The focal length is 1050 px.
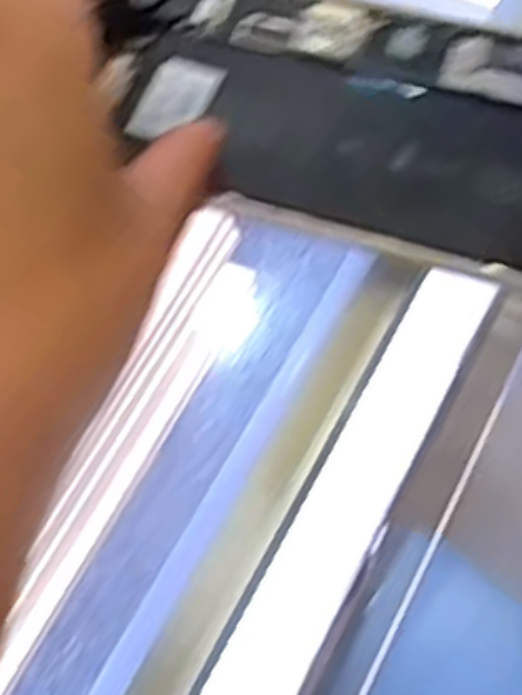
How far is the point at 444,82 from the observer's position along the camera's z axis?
271 mm

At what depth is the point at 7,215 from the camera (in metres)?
0.17

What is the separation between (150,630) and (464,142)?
0.453 feet

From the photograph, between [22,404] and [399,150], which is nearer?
[22,404]

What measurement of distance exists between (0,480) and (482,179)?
0.488 feet

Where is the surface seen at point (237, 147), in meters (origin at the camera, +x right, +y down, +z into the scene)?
(-0.006, -0.049, 0.257)

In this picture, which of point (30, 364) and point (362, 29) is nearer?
point (30, 364)

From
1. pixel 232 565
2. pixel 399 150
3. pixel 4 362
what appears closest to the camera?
pixel 4 362

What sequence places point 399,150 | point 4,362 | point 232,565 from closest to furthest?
point 4,362 < point 232,565 < point 399,150

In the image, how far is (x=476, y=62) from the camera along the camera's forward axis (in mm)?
275

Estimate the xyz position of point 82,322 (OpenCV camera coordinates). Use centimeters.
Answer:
(-3.0, -0.4, 17.5)

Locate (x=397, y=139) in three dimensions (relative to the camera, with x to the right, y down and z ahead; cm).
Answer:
(3.3, -5.1, 26.0)

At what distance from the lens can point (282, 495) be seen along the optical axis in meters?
0.24

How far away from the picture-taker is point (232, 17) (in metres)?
0.28

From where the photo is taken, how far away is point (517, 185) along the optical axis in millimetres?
257

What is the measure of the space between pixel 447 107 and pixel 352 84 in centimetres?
2.4

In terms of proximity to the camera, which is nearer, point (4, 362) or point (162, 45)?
point (4, 362)

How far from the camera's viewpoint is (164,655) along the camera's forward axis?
0.22 meters

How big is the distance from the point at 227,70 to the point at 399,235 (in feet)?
0.22

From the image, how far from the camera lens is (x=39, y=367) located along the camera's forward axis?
16.6 cm

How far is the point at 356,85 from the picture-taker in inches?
10.57

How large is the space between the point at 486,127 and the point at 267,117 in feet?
0.18

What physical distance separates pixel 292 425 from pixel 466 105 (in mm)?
92
